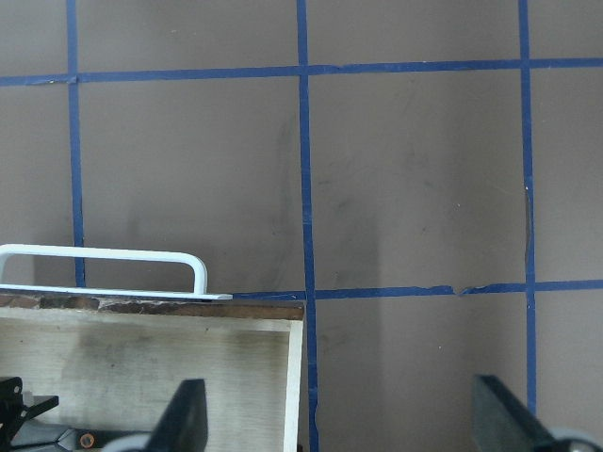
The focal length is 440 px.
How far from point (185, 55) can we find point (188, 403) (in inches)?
16.45

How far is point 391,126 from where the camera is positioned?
0.466 m

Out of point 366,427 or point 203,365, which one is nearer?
point 203,365

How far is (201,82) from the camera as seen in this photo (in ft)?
1.517

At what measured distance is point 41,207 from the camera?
0.463m

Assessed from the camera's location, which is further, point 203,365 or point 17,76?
point 17,76

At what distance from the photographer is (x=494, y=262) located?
1.545 ft

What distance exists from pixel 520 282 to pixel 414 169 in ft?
0.554

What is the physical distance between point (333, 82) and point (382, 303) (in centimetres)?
24.3

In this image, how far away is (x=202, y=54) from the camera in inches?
18.18

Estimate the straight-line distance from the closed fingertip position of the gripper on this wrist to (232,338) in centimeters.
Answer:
21.0

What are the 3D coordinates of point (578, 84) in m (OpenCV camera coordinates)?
(0.294, -0.150, 0.467)

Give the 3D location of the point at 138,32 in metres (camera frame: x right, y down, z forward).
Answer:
(-0.179, -0.202, 0.460)

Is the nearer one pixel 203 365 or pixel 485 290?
pixel 203 365

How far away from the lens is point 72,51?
18.11 inches

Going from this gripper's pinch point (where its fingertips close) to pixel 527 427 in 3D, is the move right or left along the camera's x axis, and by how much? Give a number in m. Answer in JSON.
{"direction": "right", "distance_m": 0.046}

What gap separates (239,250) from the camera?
18.39 inches

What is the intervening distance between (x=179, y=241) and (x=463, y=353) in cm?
32.9

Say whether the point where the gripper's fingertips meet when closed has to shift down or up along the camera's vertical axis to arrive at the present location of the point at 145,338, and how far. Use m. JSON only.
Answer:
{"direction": "down", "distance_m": 0.033}

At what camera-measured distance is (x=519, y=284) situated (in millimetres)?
472

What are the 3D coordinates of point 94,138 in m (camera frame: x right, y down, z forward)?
(-0.225, -0.090, 0.462)

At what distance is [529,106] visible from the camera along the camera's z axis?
46.8 centimetres

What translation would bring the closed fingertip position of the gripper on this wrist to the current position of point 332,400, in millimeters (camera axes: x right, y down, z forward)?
(17, 132, 312)

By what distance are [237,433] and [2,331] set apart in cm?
20.7

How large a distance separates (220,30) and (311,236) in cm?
24.0
